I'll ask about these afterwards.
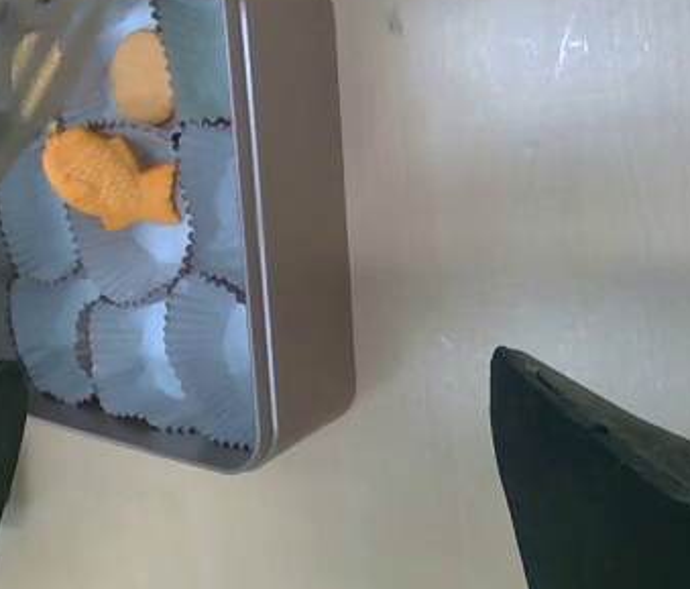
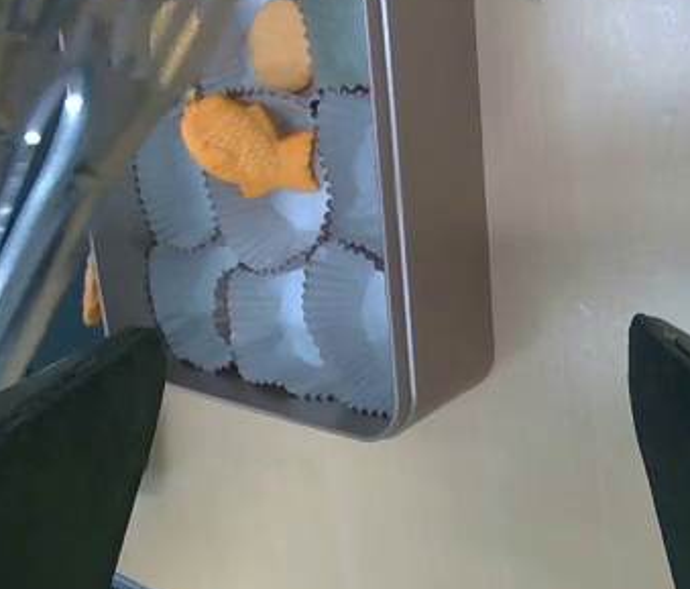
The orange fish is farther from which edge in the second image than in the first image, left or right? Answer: Left.
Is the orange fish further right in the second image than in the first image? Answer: Yes.
